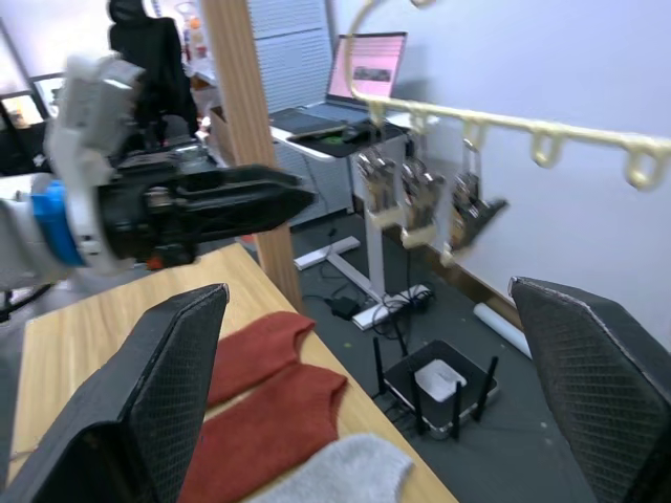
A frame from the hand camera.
Prompt: What's the z-distance of pixel (614, 423) from the camera in centimetres? Roughly is fine. Just the number.
Response: 7

Prompt: Tell me: pixel (591, 457) or pixel (228, 294), which is nearer the camera?
Response: pixel (591, 457)

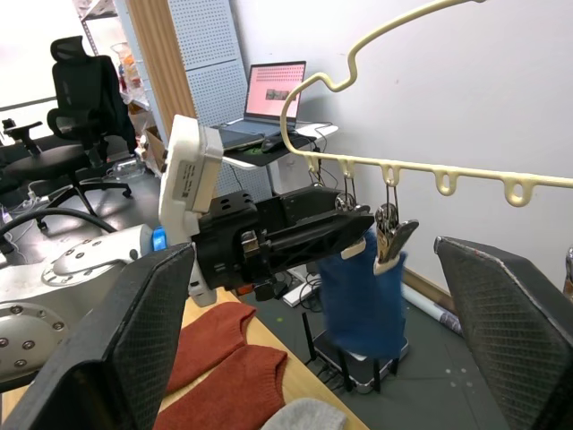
Prompt: What's the z-distance of pixel (147, 245) from the camera in centimetres? Roughly is fine. Just the number.
Response: 23

Prompt: Tell me: pixel (543, 329) or pixel (477, 267), which is nearer the camera?
Response: pixel (543, 329)

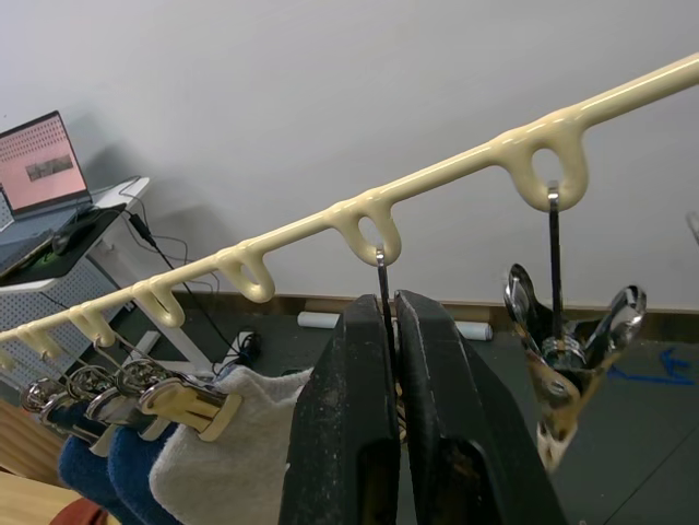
Prompt: What's the z-distance of pixel (66, 230) from the camera in centimetres? Roughly is fine. Just the number.
Response: 96

Prompt: Tell me: pixel (63, 123) or pixel (332, 388), which is nearer the camera?
Response: pixel (332, 388)

